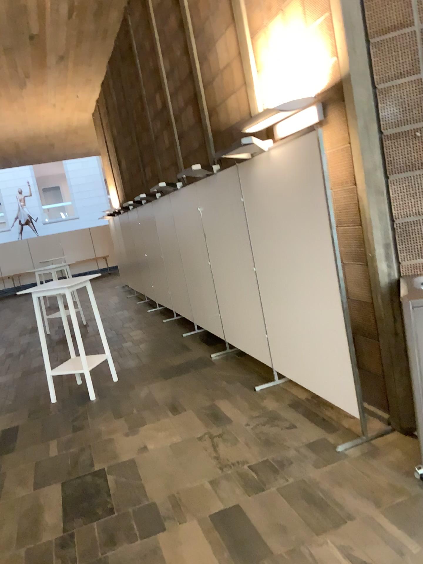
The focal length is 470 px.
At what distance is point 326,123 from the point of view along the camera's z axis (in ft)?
9.72

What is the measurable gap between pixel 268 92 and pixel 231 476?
106 inches

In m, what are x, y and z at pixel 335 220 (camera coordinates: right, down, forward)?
(0.82, -0.37, 3.06)

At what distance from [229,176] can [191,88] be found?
5.02 ft

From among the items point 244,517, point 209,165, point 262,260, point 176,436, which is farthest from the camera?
point 209,165

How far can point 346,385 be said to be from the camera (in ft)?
9.82

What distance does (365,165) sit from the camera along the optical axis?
272 centimetres

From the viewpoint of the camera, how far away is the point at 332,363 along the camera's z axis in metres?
3.09

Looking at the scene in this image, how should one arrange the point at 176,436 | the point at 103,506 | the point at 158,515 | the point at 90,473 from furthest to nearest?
the point at 176,436 → the point at 90,473 → the point at 103,506 → the point at 158,515

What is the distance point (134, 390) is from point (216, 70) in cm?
316

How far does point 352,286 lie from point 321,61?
1442mm

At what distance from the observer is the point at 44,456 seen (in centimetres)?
356

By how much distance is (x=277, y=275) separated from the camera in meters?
3.55

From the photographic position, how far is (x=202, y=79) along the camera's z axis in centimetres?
467

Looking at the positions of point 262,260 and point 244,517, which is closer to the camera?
point 244,517

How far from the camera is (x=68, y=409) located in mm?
4410

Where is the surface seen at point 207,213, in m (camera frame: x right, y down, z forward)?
(-0.03, -0.63, 4.75)

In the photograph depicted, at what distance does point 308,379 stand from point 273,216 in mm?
1249

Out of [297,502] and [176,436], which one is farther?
[176,436]

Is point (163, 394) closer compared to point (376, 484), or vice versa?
point (376, 484)

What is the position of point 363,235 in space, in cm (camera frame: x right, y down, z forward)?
(96, -25, 291)

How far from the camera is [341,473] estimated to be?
263 cm

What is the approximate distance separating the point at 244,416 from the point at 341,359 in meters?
1.00
